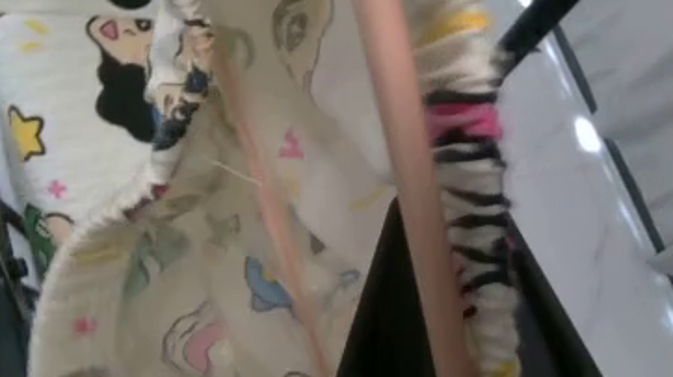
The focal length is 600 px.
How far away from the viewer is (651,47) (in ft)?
4.668

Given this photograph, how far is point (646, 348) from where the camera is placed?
133.8 cm

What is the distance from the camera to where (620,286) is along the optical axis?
4.562ft

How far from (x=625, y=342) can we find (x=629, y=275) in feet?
0.574

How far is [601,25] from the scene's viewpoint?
5.157 feet

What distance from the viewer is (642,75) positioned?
1.447 metres

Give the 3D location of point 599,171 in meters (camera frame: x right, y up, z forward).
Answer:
(0.694, 0.045, 1.536)

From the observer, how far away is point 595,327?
1.322 metres

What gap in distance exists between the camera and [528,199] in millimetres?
1423

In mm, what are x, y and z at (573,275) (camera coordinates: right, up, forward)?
(558, -205, 1364)

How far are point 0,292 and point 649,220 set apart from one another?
153.3cm

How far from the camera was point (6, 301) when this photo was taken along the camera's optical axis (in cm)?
30.0

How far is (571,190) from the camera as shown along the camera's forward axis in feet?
4.841

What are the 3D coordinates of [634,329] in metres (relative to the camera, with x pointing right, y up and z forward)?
(0.707, -0.334, 1.352)
